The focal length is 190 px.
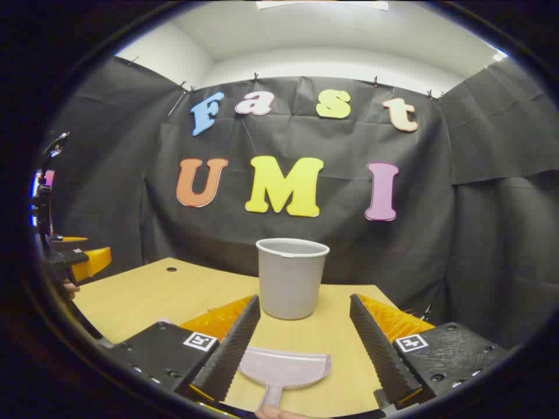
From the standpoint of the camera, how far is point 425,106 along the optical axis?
2.224 feet

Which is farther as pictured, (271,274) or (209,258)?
(209,258)

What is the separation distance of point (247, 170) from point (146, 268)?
0.751 metres

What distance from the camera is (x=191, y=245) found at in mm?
942

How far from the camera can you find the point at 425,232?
690 millimetres

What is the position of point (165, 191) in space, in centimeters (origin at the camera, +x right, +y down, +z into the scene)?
(-65.8, -13.1, 95.6)

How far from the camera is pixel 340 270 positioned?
782mm

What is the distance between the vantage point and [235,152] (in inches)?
35.30

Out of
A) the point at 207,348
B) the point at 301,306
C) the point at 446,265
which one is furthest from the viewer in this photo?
the point at 446,265

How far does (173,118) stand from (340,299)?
4.781ft

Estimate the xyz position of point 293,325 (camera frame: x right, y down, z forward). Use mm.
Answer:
(30, 360, 441)

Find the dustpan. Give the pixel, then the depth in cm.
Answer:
(284,366), 25.3 cm

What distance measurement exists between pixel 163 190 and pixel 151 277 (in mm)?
550

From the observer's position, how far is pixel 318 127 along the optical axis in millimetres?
824

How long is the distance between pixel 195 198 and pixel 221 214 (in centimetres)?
18.6

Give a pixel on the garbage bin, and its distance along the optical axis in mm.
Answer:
[290,279], 438 mm

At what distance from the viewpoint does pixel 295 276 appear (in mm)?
437

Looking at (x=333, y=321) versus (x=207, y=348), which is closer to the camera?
(x=207, y=348)

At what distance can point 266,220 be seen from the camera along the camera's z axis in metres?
0.855
